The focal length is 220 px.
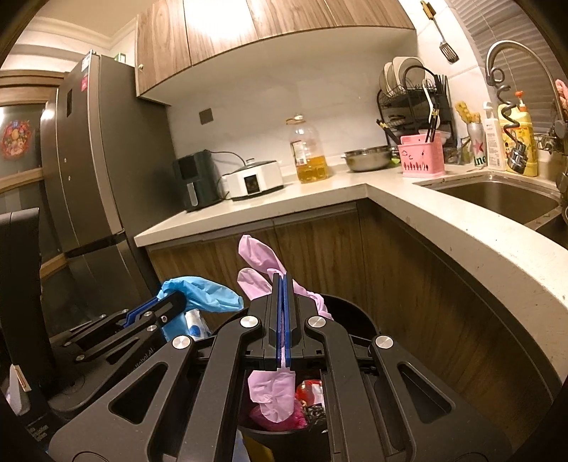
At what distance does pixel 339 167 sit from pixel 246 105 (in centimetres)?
66.5

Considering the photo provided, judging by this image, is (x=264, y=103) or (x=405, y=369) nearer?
(x=405, y=369)

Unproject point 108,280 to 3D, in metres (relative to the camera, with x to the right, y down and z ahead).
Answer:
(-0.838, 0.264, 0.776)

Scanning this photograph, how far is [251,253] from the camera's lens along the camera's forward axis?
0.482 feet

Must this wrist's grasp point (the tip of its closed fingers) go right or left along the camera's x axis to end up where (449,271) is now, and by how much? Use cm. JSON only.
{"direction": "right", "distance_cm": 27.6}

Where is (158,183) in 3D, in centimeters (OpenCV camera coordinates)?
(-68.9, -23.9, 105.6)

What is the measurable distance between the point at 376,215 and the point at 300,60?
3.393ft

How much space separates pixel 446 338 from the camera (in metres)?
0.27

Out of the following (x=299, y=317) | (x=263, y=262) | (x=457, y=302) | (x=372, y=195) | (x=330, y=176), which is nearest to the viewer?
(x=299, y=317)

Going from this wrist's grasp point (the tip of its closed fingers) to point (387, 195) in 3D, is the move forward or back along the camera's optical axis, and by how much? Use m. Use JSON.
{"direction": "forward", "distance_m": 0.335}

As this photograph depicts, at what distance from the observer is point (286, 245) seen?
773mm

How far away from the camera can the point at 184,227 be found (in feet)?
2.56

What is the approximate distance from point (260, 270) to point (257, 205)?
1.976 ft

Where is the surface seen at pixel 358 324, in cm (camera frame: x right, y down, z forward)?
(10.2, 13.1, 25.6)

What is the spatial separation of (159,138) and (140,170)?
0.30 meters

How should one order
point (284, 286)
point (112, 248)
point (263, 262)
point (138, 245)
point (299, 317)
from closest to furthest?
point (299, 317) → point (284, 286) → point (263, 262) → point (112, 248) → point (138, 245)

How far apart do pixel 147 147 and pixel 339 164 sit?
3.639ft

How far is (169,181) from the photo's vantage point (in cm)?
115.8

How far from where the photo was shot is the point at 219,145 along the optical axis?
1224 mm

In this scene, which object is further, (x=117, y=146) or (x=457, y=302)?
(x=117, y=146)

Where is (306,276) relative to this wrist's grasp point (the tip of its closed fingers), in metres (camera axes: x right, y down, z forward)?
(0.094, 0.153, 0.674)

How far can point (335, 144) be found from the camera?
116.5 centimetres

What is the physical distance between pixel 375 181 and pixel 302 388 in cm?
63.6

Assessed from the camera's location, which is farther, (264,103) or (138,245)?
(264,103)

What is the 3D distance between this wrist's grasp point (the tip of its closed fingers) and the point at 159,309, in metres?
0.10

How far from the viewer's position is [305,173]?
40.07 inches

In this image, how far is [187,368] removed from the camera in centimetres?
5.6
